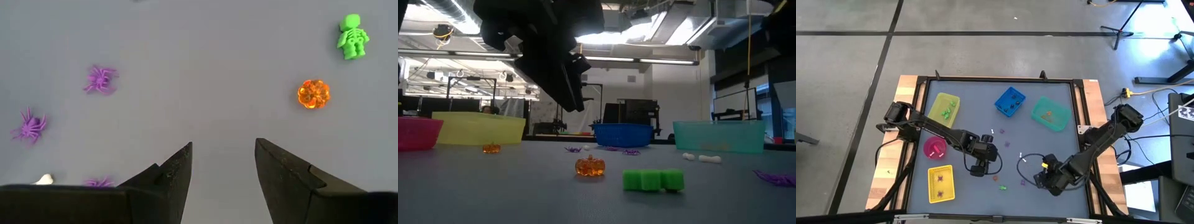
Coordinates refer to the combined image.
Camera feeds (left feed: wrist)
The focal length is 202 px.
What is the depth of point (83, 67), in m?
0.182
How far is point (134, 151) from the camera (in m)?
0.170
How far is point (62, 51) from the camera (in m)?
0.185
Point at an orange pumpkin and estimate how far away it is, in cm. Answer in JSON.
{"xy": [313, 94], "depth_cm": 15.7}
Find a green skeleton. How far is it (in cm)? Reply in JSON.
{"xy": [352, 36], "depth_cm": 15.9}
